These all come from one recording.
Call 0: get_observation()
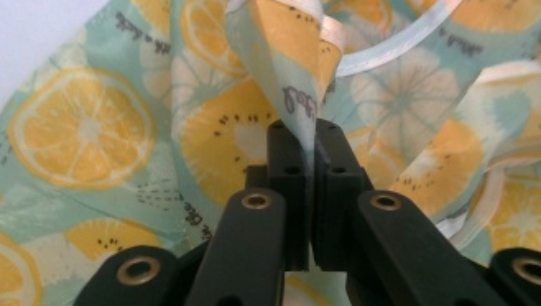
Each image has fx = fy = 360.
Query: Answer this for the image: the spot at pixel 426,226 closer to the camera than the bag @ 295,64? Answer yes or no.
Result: yes
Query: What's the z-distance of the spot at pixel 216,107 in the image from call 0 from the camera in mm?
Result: Somewhere near 125 mm.
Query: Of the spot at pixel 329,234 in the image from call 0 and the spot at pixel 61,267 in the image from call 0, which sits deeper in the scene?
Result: I think the spot at pixel 61,267 in the image from call 0.
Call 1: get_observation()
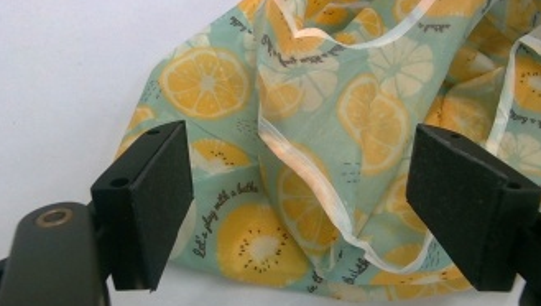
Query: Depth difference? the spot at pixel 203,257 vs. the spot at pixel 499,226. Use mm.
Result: 85 mm, approximately.
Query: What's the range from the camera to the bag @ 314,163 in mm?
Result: It's 150 mm away.
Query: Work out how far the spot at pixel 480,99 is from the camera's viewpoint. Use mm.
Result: The spot at pixel 480,99 sits about 254 mm away.
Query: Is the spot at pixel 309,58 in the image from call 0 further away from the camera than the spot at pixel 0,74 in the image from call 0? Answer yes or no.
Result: no
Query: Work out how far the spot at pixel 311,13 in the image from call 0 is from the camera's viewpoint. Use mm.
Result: It's roughly 99 mm from the lens.
